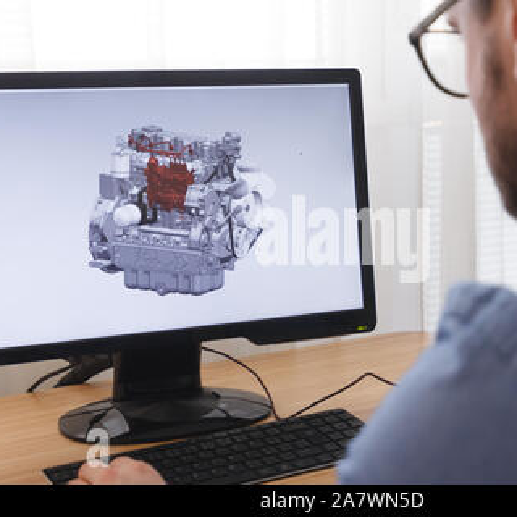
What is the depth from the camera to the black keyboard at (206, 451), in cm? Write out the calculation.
Opposite edges: (53, 483), (363, 423)
Physical size parallel to the image plane ≈ 33.9 cm
Size in pixels = √((363 - 53)² + (483 - 423)²) = 316 px
Focal length ≈ 860 px
Distance from the camera = focal length · physical size / size in pixels = 860 · 33.9 / 316 = 92.3 cm
